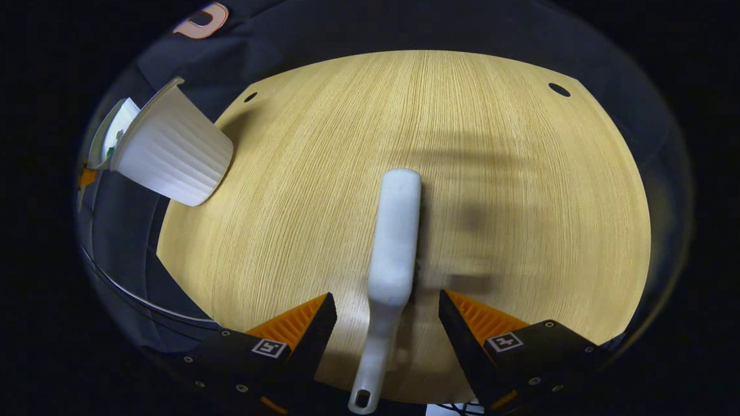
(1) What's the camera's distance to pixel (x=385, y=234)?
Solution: roughly 15.7 centimeters
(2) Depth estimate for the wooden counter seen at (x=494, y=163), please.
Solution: roughly 19.9 centimeters
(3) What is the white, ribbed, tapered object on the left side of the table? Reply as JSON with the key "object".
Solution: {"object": "bin"}
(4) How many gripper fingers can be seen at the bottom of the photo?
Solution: There are two gripper fingers.
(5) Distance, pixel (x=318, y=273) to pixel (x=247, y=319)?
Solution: roughly 13.9 centimeters
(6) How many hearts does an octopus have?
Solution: Three hearts
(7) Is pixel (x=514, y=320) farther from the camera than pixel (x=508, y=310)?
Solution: no
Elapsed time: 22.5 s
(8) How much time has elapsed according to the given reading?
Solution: The elapsed time is 22.5 s.
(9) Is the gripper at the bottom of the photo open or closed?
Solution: The gripper is open.
